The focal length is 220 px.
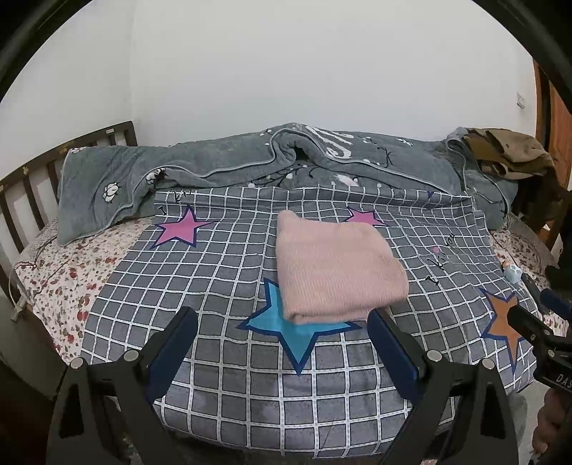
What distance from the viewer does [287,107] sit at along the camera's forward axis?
808mm

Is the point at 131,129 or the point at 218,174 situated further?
the point at 131,129

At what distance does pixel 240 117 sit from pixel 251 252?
2.389 feet

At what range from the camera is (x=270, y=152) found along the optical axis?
60.6 centimetres

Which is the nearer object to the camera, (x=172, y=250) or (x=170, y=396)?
(x=170, y=396)

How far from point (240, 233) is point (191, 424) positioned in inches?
15.66

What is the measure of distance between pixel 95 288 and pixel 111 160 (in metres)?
0.513

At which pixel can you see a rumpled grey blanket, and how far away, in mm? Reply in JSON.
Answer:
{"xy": [250, 161], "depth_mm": 602}

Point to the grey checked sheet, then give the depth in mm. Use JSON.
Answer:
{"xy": [222, 279], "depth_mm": 378}

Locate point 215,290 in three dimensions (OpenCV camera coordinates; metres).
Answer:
(-0.112, 0.070, 0.353)

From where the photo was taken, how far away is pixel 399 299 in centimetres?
27.2

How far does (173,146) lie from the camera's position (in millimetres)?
680

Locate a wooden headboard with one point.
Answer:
[42, 160]

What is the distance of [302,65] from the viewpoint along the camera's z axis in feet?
2.254

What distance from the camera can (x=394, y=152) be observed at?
2.082 ft

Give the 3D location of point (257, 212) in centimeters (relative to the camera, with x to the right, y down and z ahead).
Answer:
(-6.9, -9.9, 59.2)

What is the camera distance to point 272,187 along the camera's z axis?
1.902 ft

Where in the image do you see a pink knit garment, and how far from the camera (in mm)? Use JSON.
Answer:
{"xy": [336, 265], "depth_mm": 330}

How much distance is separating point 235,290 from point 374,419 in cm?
29.0

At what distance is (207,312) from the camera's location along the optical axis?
31.5 centimetres
